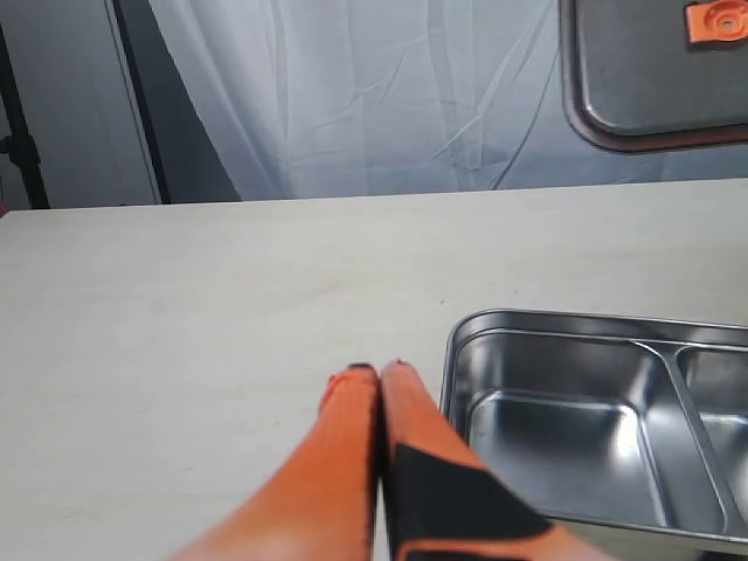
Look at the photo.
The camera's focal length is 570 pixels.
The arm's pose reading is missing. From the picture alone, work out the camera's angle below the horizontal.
about 32 degrees
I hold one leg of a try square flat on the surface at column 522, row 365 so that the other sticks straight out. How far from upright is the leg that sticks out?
about 87 degrees
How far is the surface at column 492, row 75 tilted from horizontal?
about 88 degrees
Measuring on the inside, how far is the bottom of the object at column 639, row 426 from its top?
about 6.2 cm
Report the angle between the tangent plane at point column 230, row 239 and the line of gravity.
about 90 degrees
